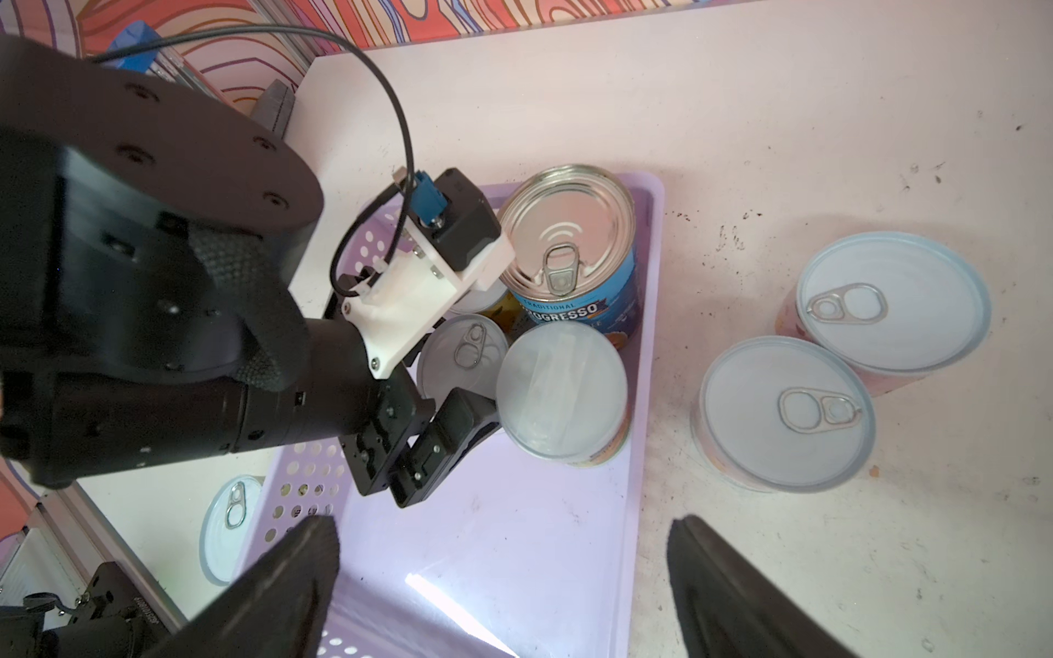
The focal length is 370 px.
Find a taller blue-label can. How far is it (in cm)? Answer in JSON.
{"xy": [575, 250], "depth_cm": 21.2}
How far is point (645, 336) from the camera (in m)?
0.218
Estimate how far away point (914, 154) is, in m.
0.268
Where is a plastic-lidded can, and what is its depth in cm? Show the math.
Location: (561, 390)
Edges: (496, 393), (628, 393)
Apparent size = 628 − 496 = 132 px
Physical size ≈ 7.7 cm
Distance from the camera = focal length × physical size / apparent size = 370 × 7.7 / 132 = 21.6 cm
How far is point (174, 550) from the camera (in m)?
0.386
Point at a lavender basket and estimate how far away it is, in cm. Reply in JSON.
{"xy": [513, 541], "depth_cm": 27.3}
